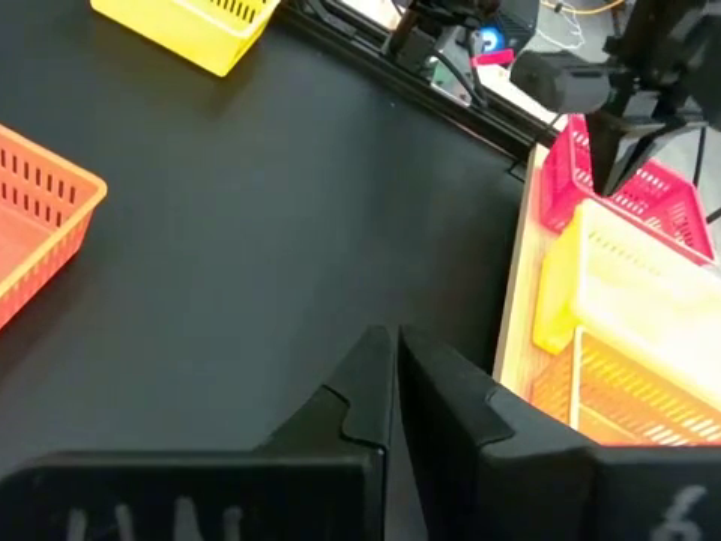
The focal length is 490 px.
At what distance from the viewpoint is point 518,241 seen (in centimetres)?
42.1

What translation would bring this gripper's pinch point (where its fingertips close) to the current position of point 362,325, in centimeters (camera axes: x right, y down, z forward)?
(-0.8, 2.1, 24.7)

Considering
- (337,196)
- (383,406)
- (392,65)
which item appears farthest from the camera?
(392,65)

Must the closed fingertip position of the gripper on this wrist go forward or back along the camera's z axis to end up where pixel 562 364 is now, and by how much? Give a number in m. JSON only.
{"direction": "forward", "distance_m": 0.188}

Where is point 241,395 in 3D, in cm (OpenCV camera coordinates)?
(-7.1, 7.5, 29.3)

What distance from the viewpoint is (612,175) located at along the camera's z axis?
1.104ft

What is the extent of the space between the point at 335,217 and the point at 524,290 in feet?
0.52

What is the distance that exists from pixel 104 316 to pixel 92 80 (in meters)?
0.21

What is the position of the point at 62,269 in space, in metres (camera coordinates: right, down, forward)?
(-0.178, 0.000, 0.291)

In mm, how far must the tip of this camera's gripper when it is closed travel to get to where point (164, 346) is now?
223

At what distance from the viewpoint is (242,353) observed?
0.31 meters

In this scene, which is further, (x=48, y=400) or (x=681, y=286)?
(x=681, y=286)

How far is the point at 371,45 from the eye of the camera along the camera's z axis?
53.8cm

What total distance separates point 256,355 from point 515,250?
23.3cm

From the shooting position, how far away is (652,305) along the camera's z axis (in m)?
0.38

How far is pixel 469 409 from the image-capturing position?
0.07 meters

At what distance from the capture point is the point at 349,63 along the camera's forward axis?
53.3 centimetres

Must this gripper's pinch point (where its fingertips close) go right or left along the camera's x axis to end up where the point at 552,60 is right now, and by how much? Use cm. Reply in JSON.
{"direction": "right", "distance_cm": 9.6}

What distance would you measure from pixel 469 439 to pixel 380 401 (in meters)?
0.01

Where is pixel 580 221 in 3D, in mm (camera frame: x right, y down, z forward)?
(155, -34, 347)

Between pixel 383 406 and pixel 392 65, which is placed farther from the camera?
pixel 392 65

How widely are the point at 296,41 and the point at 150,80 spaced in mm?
176

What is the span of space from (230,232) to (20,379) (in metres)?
0.16

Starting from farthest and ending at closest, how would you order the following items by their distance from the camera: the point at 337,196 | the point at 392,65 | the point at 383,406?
1. the point at 392,65
2. the point at 337,196
3. the point at 383,406

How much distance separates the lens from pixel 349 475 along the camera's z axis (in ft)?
0.11

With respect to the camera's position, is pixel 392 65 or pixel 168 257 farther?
pixel 392 65

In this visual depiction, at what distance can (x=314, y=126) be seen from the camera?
454mm
